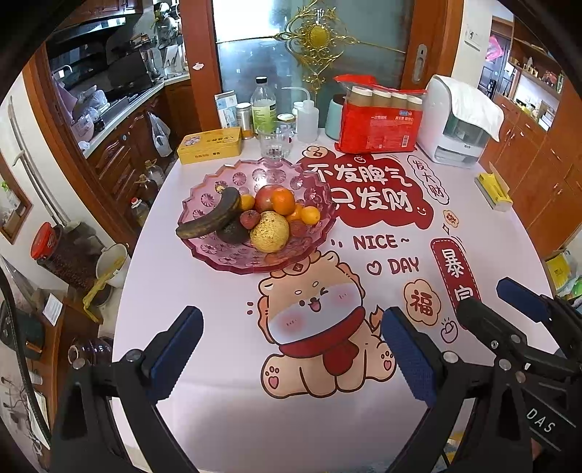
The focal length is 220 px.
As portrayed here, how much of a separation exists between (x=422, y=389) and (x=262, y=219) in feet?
1.077

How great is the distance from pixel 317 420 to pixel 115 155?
160.2 centimetres

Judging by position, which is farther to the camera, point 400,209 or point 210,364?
point 400,209

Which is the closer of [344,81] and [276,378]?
[276,378]

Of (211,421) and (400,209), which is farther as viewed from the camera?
(400,209)

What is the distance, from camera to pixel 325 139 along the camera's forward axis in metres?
0.633

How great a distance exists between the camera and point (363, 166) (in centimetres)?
55.7

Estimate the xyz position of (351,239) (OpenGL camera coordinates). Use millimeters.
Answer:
(120, 15, -420)

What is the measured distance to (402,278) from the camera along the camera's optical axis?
37.1cm

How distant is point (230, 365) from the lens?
0.954ft

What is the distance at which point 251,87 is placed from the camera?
1.889ft

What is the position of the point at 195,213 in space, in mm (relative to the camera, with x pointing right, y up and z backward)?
(-177, 64, -391)

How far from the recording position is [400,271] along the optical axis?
0.378 meters

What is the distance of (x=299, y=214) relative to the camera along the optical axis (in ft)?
1.266

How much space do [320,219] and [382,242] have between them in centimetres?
13.9

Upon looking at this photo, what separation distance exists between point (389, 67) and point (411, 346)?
2.672ft

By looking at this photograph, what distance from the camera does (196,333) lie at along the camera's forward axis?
100 millimetres

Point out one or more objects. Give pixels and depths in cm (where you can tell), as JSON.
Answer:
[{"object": "blackened banana", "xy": [213, 218], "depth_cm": 32.6}, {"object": "yellow box", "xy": [494, 186]}, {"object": "white appliance", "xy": [454, 127], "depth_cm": 46.6}, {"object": "pink glass fruit bowl", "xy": [204, 250]}, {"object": "spotted yellow pear", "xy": [270, 231], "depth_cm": 34.8}, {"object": "yellow tin", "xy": [210, 145], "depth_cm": 54.1}]
